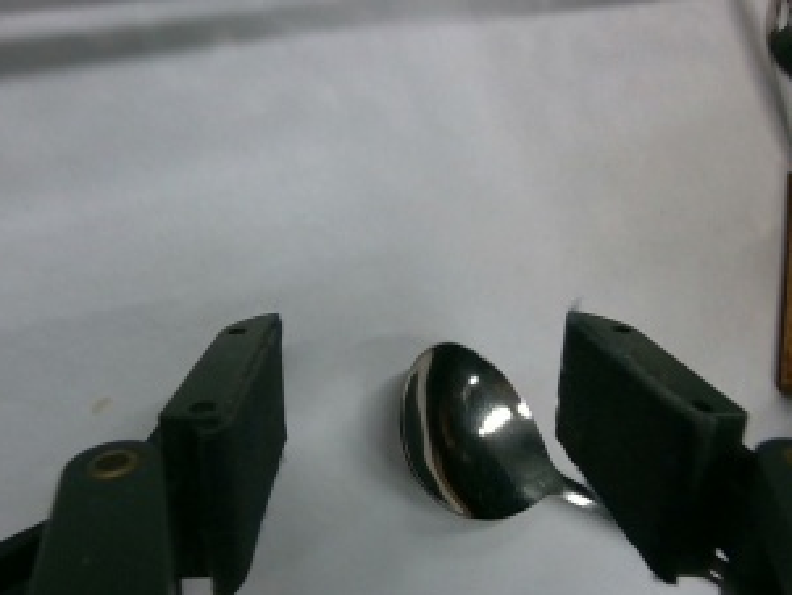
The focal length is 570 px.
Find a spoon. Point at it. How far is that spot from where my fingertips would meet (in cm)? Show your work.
Where the fingertips would meet: at (424, 354), depth ≈ 11.4 cm
Spoon: at (472, 433), depth ≈ 11.9 cm
Ahead = object depth - fingertip depth = 11.9 - 11.4 = 0.5 cm
Right of the fingertips ≈ 1.0 cm
Down from the fingertips ≈ 1.7 cm
Straight-line distance = √(ahead² + right² + down²) = √(0.5² + 1.0² + 1.7²) = 2.0 cm
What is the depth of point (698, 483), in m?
0.07
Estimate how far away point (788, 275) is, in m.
0.21
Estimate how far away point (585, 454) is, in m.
0.09
